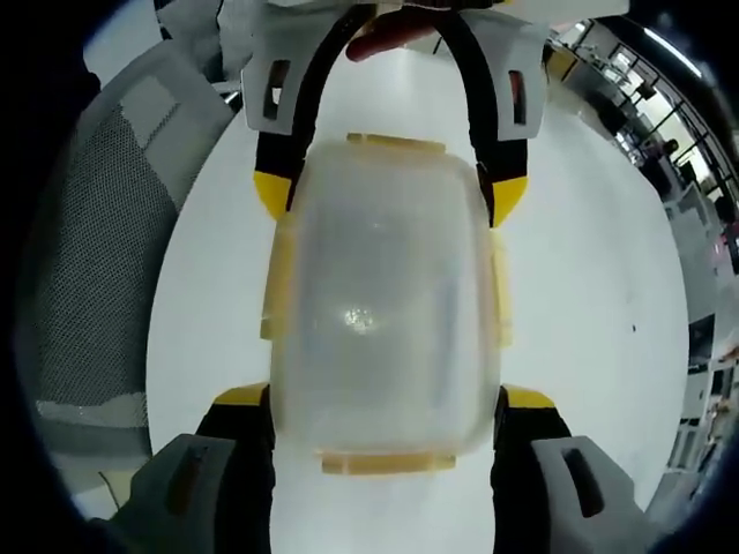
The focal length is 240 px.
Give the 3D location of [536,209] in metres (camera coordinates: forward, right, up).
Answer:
(0.221, 0.173, 0.079)

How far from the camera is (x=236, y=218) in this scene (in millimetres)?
184

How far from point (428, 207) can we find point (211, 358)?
0.192 meters

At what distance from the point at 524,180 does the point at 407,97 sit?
0.244 m

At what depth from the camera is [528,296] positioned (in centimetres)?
19.1

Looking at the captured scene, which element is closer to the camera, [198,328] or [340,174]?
[340,174]

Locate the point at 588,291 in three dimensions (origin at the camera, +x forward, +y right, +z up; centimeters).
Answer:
(20.3, 23.8, -1.2)

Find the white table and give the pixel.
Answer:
(576, 267)

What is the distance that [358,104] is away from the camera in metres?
0.237

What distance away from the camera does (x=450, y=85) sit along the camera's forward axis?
0.902ft

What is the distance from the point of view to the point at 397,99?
246 millimetres

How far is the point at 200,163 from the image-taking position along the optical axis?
22.4 centimetres

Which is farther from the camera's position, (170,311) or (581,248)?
(581,248)

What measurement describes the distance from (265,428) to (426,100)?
14.01 inches

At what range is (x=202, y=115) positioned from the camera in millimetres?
193

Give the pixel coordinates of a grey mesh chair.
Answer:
(94, 230)

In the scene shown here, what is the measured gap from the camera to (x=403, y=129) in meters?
0.229

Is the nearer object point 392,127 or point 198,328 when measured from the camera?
point 198,328

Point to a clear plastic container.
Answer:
[381, 311]

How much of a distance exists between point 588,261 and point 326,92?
0.387m
